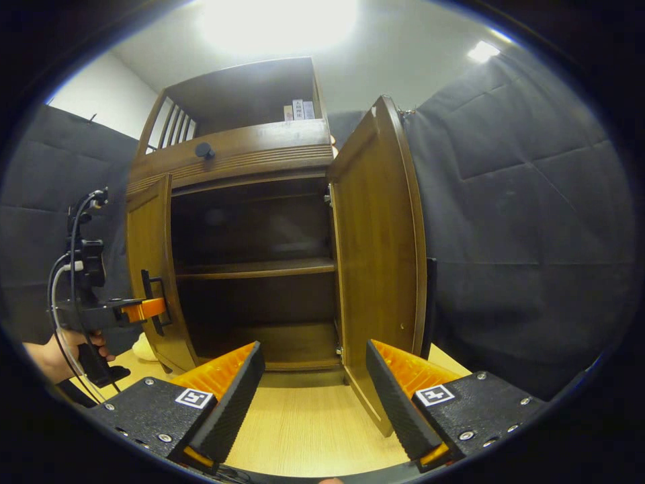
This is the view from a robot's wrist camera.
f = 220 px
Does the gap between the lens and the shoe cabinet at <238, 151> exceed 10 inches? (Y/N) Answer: Y
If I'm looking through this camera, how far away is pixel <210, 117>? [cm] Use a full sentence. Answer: Pixel <210, 117> sits 76.6 centimeters from the camera.
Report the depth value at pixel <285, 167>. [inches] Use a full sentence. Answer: Pixel <285, 167> lies at roughly 17.2 inches from the camera.
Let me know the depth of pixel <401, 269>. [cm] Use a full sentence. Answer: The distance between the lens and pixel <401, 269> is 18.5 centimeters.
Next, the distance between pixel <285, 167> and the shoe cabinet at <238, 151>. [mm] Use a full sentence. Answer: The Euclidean distance from pixel <285, 167> to the shoe cabinet at <238, 151> measures 124 millimeters.
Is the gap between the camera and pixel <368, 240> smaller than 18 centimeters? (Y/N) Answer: N
